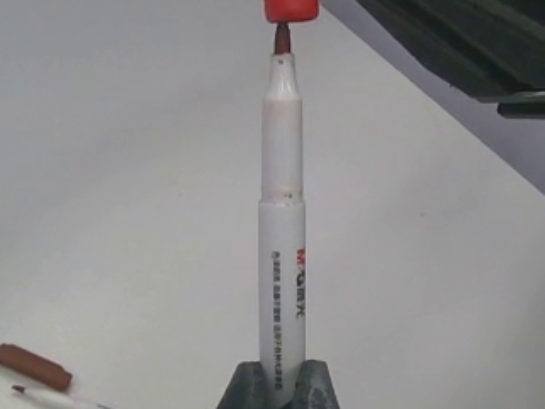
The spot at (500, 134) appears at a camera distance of 673 millimetres.
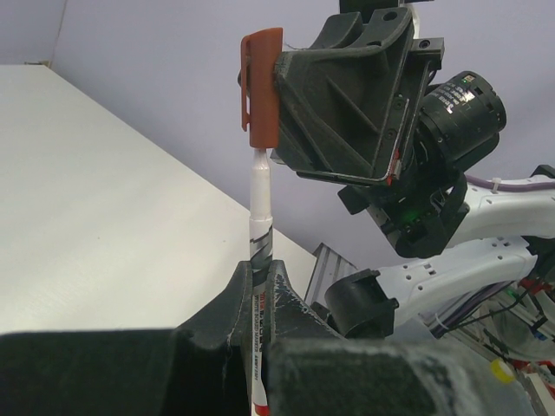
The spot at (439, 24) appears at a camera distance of 558 millimetres.
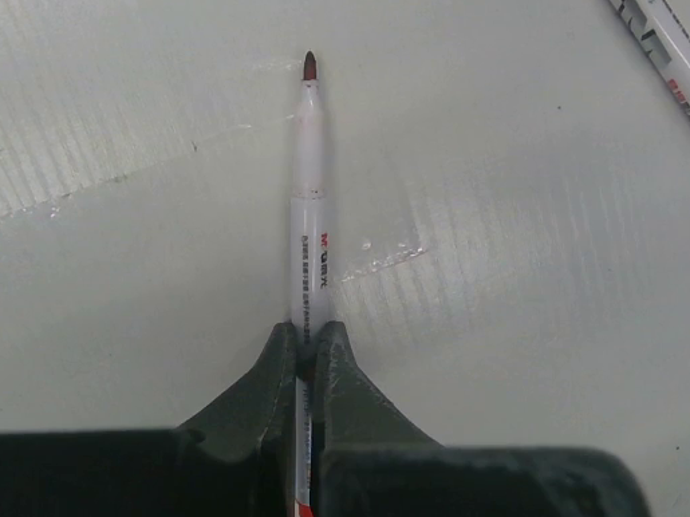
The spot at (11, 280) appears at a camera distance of 134 millimetres.
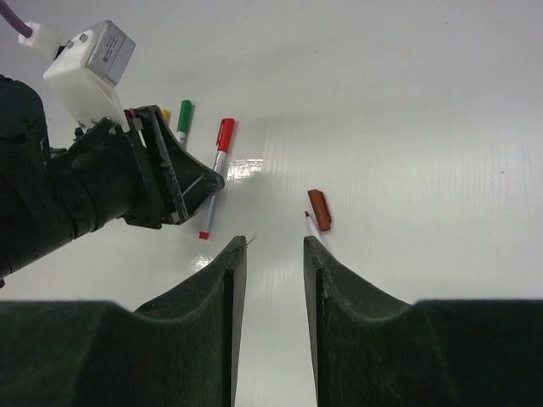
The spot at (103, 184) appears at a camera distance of 238 millimetres.
